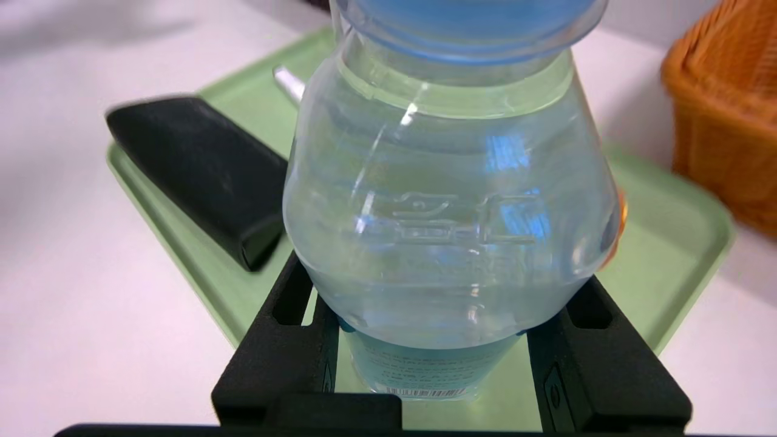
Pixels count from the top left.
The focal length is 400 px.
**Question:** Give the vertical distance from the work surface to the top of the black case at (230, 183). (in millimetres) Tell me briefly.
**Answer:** Its top is 42mm up.

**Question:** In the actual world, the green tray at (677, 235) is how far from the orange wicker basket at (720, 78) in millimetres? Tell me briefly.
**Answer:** They're about 111mm apart.

